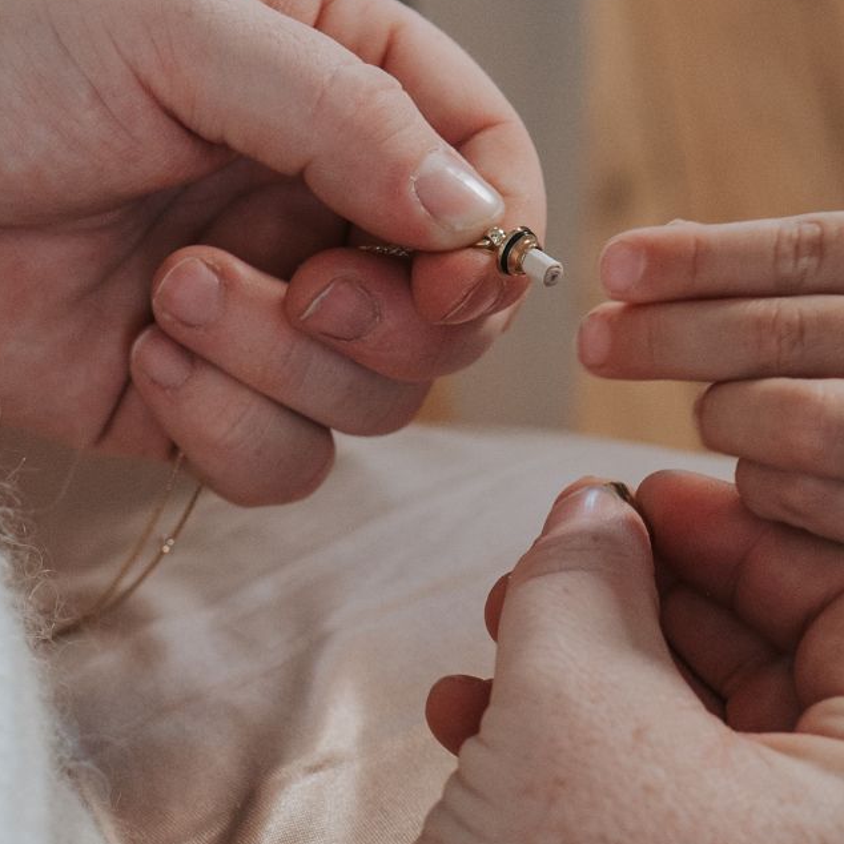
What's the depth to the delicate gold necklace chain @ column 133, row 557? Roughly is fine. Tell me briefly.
The delicate gold necklace chain @ column 133, row 557 sits 42 cm from the camera.

